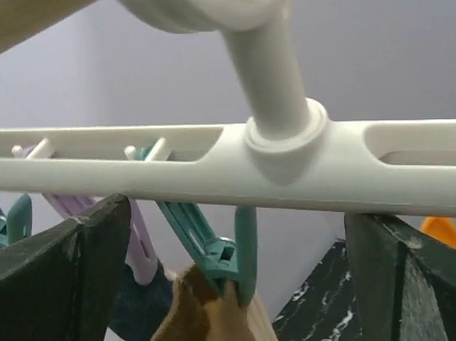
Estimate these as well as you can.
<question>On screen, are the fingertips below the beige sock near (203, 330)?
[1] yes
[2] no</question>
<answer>2</answer>
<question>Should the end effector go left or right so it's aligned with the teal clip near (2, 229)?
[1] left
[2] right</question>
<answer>1</answer>
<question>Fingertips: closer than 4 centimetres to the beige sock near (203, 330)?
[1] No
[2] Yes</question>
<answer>1</answer>
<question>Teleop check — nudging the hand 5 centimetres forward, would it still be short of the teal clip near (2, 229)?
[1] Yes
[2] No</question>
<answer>2</answer>
